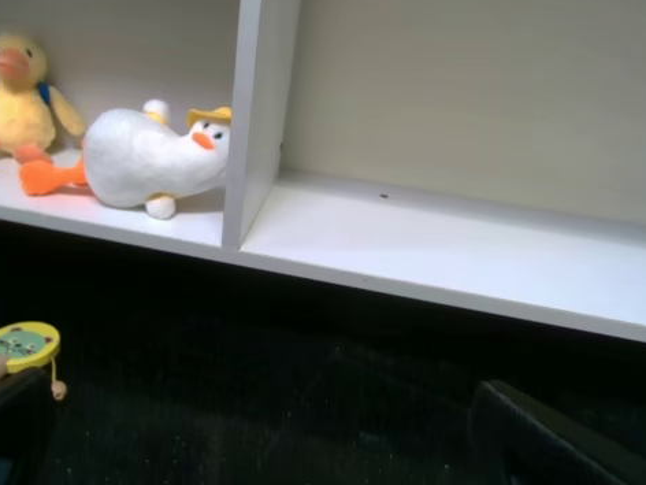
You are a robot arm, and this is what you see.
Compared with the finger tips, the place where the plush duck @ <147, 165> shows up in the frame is higher.
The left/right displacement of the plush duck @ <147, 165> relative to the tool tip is 9.4 centimeters left.
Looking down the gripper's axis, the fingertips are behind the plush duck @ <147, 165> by 24.6 centimeters.
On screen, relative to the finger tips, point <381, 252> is higher.
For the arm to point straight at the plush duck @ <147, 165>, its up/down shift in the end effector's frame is 3.3 centimeters down.
